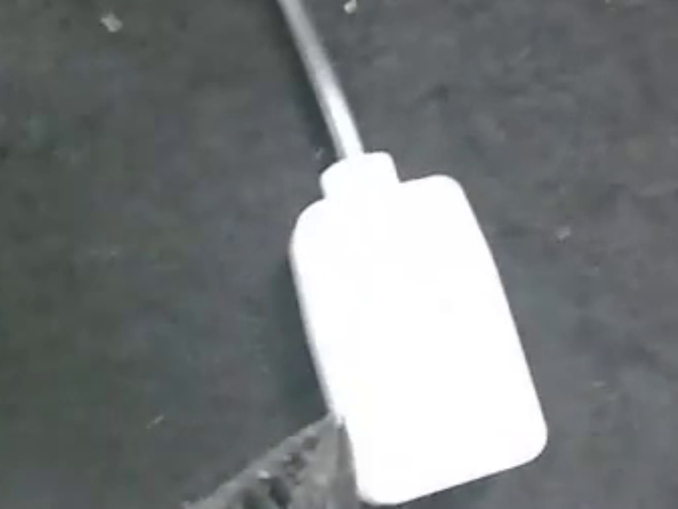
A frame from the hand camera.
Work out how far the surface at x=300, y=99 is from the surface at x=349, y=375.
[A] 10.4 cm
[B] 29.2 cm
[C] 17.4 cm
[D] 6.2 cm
[D] 6.2 cm
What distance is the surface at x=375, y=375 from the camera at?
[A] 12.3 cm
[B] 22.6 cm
[A] 12.3 cm
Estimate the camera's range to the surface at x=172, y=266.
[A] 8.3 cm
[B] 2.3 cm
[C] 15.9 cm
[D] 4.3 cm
[C] 15.9 cm
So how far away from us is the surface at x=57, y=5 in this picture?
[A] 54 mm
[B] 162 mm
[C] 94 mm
[B] 162 mm
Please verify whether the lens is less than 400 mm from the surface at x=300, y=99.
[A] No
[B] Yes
[B] Yes
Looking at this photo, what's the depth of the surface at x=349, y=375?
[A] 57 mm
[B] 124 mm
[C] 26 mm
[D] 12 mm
[B] 124 mm
